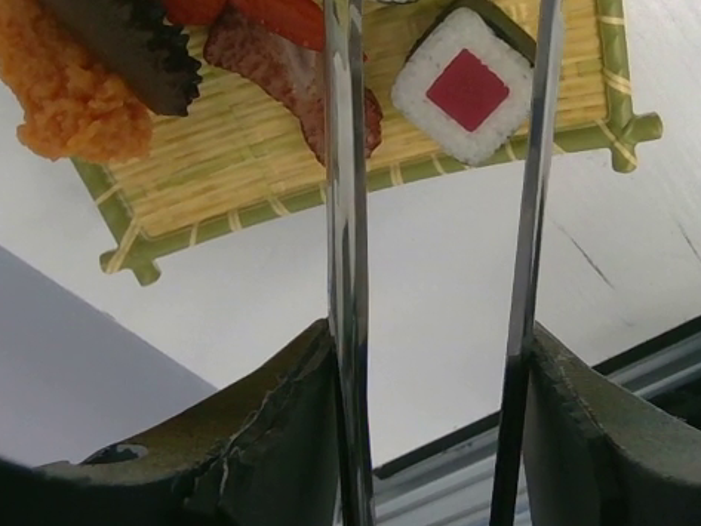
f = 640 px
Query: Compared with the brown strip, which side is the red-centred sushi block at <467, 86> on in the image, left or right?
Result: right
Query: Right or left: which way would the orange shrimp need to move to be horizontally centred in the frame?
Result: right
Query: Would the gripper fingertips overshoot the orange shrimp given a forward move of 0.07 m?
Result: no
